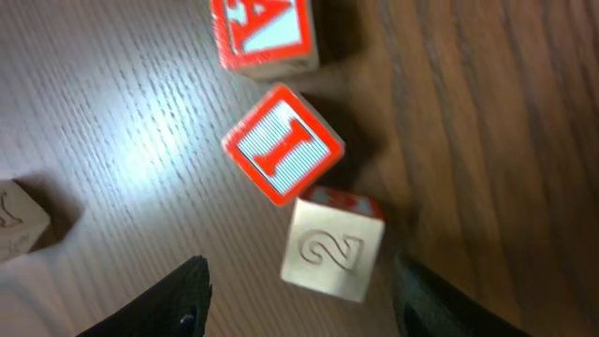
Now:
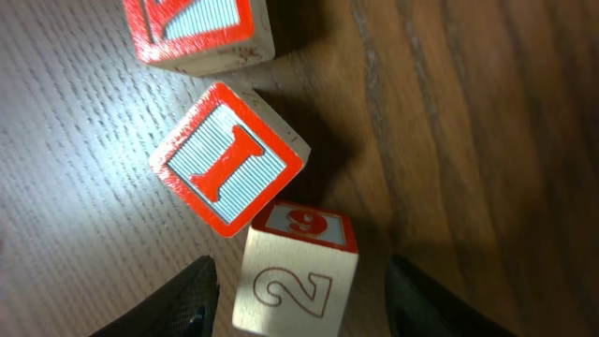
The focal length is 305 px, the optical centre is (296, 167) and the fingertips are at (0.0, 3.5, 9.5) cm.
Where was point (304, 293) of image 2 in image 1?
[340, 252]
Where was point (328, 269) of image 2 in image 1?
[360, 233]
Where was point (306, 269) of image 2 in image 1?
[342, 232]
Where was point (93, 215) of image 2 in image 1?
[158, 191]
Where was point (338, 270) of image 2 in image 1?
[367, 233]
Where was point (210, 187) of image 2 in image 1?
[268, 165]
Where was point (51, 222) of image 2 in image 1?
[125, 195]
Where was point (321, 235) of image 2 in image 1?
[353, 207]
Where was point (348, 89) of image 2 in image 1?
[377, 94]
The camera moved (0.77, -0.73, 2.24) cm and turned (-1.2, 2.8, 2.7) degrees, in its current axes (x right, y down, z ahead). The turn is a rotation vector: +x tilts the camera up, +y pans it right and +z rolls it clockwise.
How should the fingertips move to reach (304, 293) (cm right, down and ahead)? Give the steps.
Same point in image 1: (340, 252)
Lens distortion: small
With the camera's turn undone = (340, 252) rotated by (1.2, -2.8, -2.7) degrees = (328, 243)
Shift in y = 243 - 293 = -50 px
Pixels from centre = 243 - 167 = 76 px
Depth = (focal length * move down - pixels from centre * move ahead) / shift = (305 * (-0.73) - 76 * 2.24) / (-50) = (-222.65 - 170.24) / (-50) = -392.89 / (-50) = 7.9 cm
Right of the camera = (x - centre x) * depth / focal length = (304 - 296) * 7.9 / 305 = 0.2 cm
Down from the camera = (y - centre y) * depth / focal length = (293 - 167) * 7.9 / 305 = 3.3 cm
From the fingertips = (right, down, depth) - fingertips = (0.2, 3.3, 7.9) - (0.0, 3.5, 9.5) = (0.2, -0.2, -1.6) cm
Between the fingers? yes
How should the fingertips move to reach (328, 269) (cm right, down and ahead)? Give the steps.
Same point in image 1: (360, 233)
Lens distortion: small
With the camera's turn undone = (360, 233) rotated by (1.2, -2.8, -2.7) degrees = (347, 223)
Shift in y = 223 - 269 = -46 px
Pixels from centre = 223 - 167 = 56 px
Depth = (focal length * move down - pixels from centre * move ahead) / shift = (305 * (-0.73) - 56 * 2.24) / (-46) = (-222.65 - 125.44) / (-46) = -348.09 / (-46) = 7.6 cm
Right of the camera = (x - centre x) * depth / focal length = (328 - 296) * 7.6 / 305 = 0.8 cm
Down from the camera = (y - centre y) * depth / focal length = (269 - 167) * 7.6 / 305 = 2.5 cm
From the fingertips = (right, down, depth) - fingertips = (0.8, 2.5, 7.6) - (0.0, 3.5, 9.5) = (0.8, -1.0, -1.9) cm
Between the fingers? maybe
